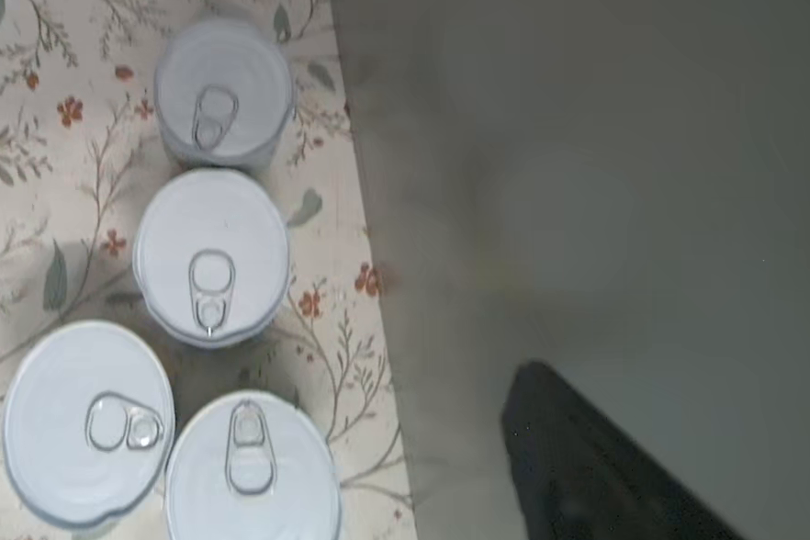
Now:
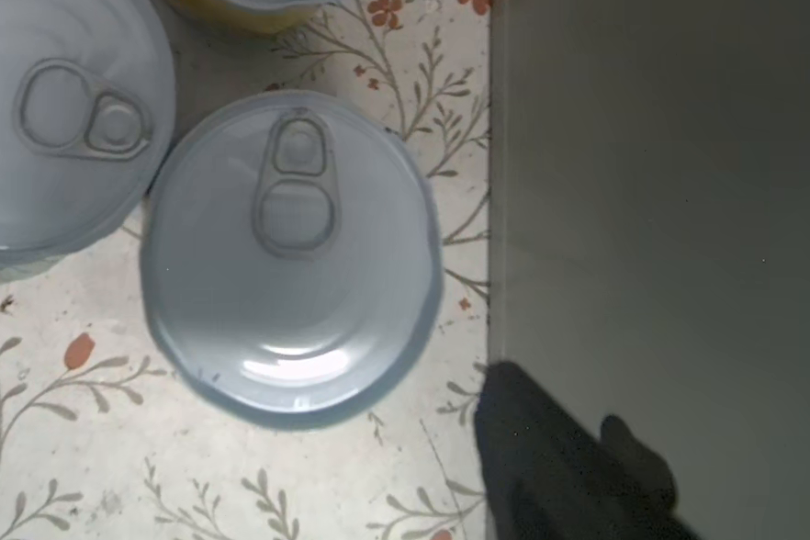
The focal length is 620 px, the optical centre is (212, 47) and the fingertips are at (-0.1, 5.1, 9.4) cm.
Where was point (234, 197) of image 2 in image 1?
[214, 464]
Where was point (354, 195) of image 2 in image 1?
[282, 453]
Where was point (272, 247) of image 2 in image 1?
[239, 494]
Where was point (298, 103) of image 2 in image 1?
[245, 398]
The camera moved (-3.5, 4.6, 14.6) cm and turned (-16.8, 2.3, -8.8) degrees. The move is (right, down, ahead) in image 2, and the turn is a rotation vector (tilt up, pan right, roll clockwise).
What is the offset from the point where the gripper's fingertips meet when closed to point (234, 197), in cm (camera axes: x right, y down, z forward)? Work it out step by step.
Match in image 1: (214, 464)
Lens distortion: small
Without the rotation = (214, 464) rotated by (16.8, -2.3, 8.8) degrees = (148, 234)
Disparity in x = 148 − 234 = -86 px
Pixels from centre = 148 − 212 = -64 px
Depth = (focal length × move right − pixels from centre × move ahead) / disparity = (620 × (-3.5) − (-64) × 14.6) / (-86) = (-2170 − (-934.4)) / (-86) = -1235.6 / (-86) = 14.4 cm
Right of the camera ≈ 0.5 cm
Down from the camera ≈ 3.2 cm
From the fingertips = (right, down, depth) − fingertips = (0.5, 3.2, 14.4) − (-0.1, 5.1, 9.4) = (0.6, -1.9, 5.0) cm
Between the fingers? no
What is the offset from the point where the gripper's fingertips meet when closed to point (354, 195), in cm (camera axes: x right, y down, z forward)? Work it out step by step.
Match in image 1: (282, 453)
Lens distortion: small
Without the rotation = (282, 453) rotated by (16.8, -2.3, 8.8) degrees = (208, 233)
Disparity in x = 208 − 354 = -146 px
Pixels from centre = 208 − 212 = -4 px
Depth = (focal length × move right − pixels from centre × move ahead) / disparity = (620 × (-3.5) − (-4) × 14.6) / (-146) = (-2170 − (-58.4)) / (-146) = -2111.6 / (-146) = 14.5 cm
Right of the camera ≈ 3.3 cm
Down from the camera ≈ 3.2 cm
From the fingertips = (right, down, depth) − fingertips = (3.3, 3.2, 14.5) − (-0.1, 5.1, 9.4) = (3.4, -1.9, 5.1) cm
Between the fingers? no
